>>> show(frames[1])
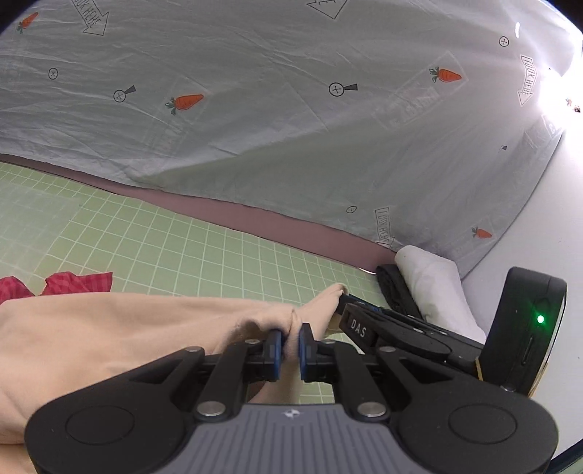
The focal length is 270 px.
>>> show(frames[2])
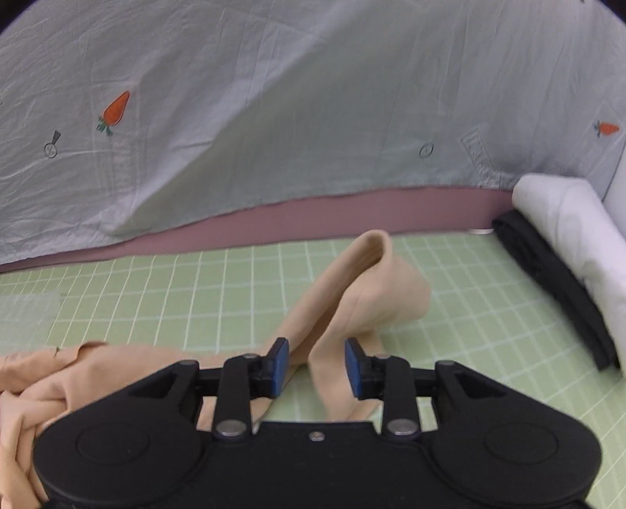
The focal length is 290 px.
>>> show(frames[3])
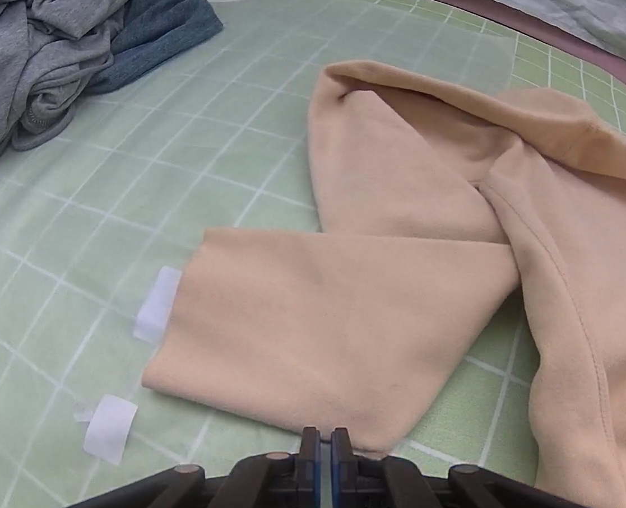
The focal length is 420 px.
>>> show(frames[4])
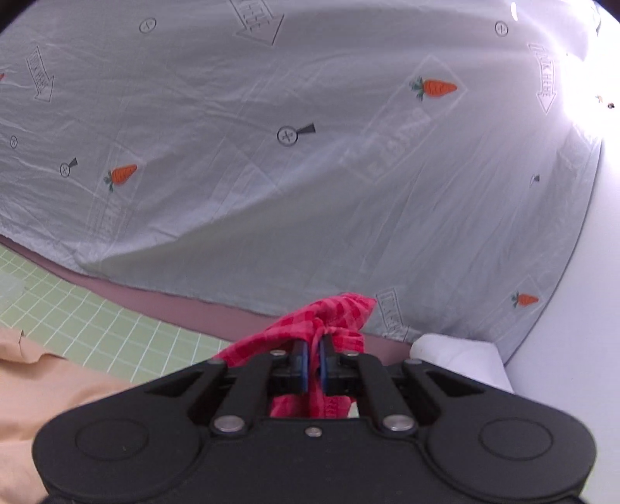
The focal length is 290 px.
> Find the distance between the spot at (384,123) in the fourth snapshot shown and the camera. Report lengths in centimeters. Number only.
37.4
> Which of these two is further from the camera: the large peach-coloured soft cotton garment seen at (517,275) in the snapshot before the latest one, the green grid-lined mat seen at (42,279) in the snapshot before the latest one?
green grid-lined mat
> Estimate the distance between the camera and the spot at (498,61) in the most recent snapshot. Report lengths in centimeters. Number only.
32.6
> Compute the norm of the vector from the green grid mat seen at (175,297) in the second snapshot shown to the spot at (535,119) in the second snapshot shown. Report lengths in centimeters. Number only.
64.9
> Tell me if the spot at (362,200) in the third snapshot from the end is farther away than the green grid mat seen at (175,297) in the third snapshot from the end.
yes
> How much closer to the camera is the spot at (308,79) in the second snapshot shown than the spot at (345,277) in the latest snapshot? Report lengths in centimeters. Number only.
23.0
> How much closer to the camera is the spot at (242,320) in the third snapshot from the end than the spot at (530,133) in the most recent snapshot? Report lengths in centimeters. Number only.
7.7
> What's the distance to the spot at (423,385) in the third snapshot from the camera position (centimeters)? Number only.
16.1
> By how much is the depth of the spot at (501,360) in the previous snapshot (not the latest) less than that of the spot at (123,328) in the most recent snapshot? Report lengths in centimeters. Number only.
21.5
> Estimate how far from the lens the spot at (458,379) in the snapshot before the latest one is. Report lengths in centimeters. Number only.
17.5
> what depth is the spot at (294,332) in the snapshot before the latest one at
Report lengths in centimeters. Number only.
17.4
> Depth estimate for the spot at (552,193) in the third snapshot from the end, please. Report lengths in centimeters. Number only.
33.7
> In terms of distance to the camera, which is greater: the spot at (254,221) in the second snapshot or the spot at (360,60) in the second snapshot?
spot at (254,221) in the second snapshot
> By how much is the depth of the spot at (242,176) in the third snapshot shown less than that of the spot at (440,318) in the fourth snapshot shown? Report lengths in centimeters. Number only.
34.9
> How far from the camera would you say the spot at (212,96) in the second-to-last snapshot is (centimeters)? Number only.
28.9
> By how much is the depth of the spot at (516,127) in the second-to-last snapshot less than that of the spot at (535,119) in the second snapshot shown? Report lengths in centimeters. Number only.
13.6
